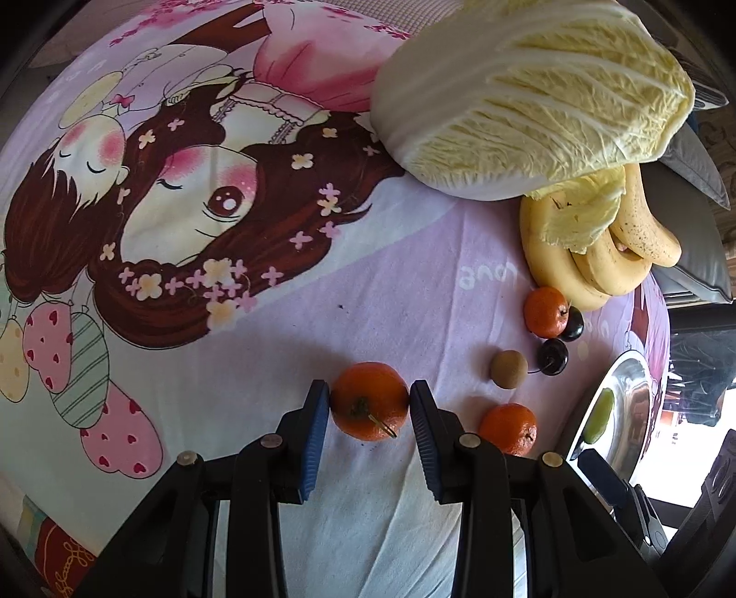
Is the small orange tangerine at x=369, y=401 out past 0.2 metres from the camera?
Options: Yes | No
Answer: No
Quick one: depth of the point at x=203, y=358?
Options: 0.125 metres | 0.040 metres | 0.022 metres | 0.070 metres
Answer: 0.125 metres
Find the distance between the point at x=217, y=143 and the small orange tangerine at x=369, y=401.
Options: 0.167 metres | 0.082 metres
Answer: 0.167 metres
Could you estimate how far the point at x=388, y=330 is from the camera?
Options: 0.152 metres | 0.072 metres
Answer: 0.152 metres
